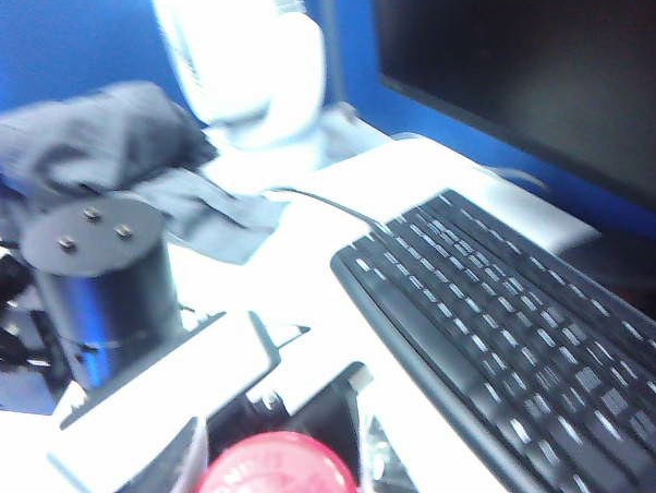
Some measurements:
Operator: how much further does the gripper need to advance to be level with the keyboard located at 519,351
(Unit: cm) Reply in plain English.
Robot: About 19.3 cm along the axis.
Operator: Would you need to slide right to line up with the keyboard located at 519,351? Yes or no?
Robot: yes
